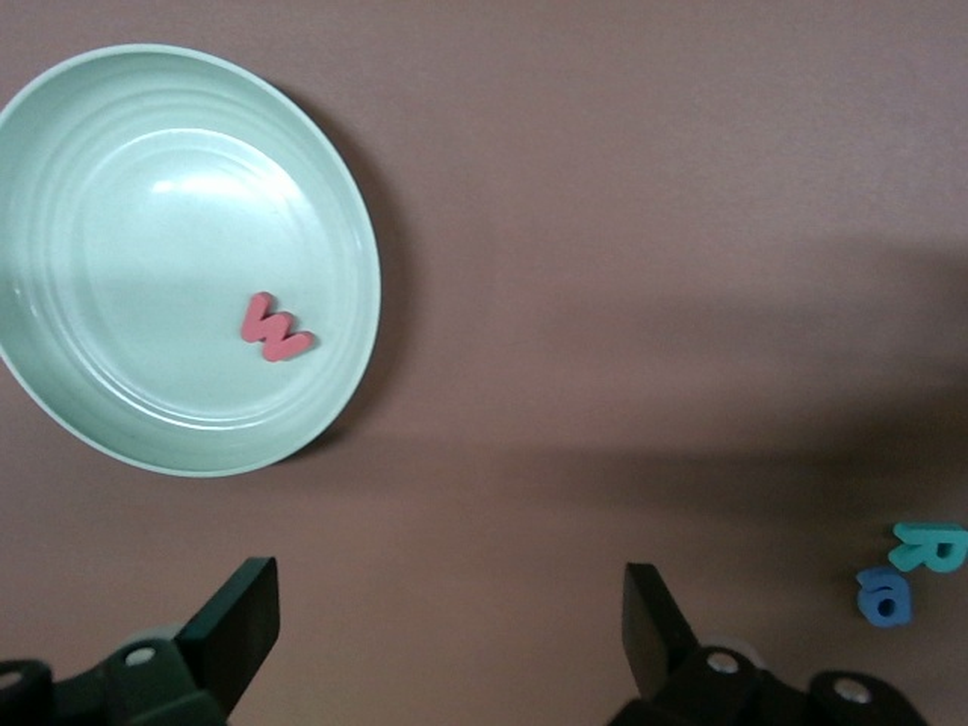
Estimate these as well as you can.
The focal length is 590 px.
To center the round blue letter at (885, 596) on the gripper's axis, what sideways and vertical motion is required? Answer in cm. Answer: Move 22.6 cm to the right and 7.5 cm down.
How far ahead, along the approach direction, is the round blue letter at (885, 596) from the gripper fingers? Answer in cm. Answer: It's 14.7 cm.
